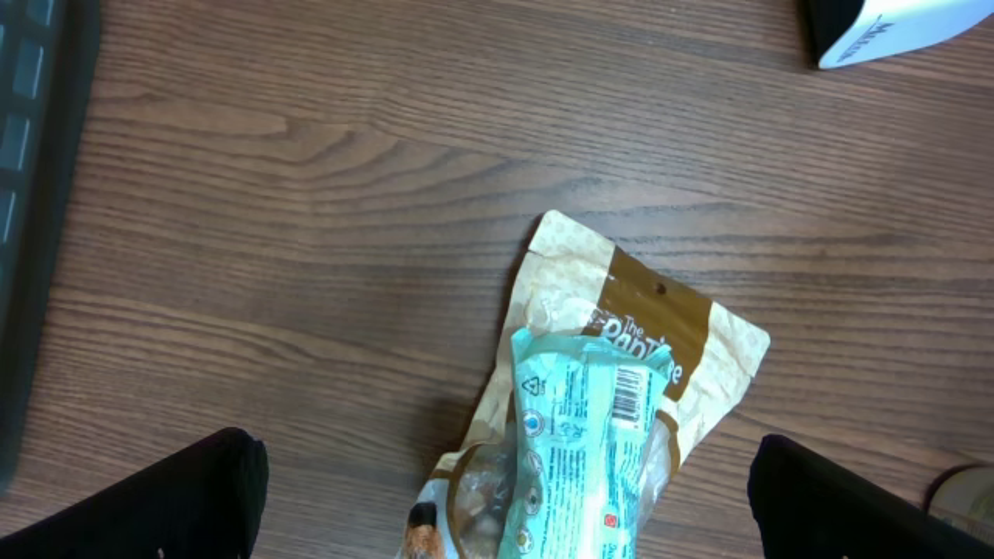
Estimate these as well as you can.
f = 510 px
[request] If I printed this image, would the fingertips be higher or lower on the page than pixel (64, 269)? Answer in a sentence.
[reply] In the image, the fingertips appear lower than pixel (64, 269).
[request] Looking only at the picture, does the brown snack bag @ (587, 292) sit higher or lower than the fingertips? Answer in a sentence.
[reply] In the picture, the brown snack bag @ (587, 292) appears higher than the fingertips.
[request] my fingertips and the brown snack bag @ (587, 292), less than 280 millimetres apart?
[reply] yep
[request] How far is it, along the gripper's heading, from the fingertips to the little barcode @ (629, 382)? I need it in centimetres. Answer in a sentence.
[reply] The along-axis distance from the fingertips to the little barcode @ (629, 382) works out to 12.7 centimetres.
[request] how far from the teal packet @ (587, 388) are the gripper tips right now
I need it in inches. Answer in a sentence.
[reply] From the fingertips, the distance to the teal packet @ (587, 388) comes to 6.1 inches.
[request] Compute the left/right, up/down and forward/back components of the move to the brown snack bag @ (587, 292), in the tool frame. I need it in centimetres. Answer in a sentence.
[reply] Using the gripper's own axes, the move from the fingertips to the brown snack bag @ (587, 292) is 4.6 centimetres right, 4.9 centimetres down and 16.2 centimetres forward.
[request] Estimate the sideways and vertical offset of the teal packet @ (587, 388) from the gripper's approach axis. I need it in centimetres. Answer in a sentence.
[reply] To center the teal packet @ (587, 388) on the tool axis, the gripper moves 4.3 centimetres right and 8.2 centimetres down.
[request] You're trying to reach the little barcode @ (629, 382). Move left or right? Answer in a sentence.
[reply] The lateral correction needed for the little barcode @ (629, 382) is to the right.
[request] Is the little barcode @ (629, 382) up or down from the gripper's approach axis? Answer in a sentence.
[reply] In the gripper frame, pointing straight at the little barcode @ (629, 382) requires the gripper to move down.
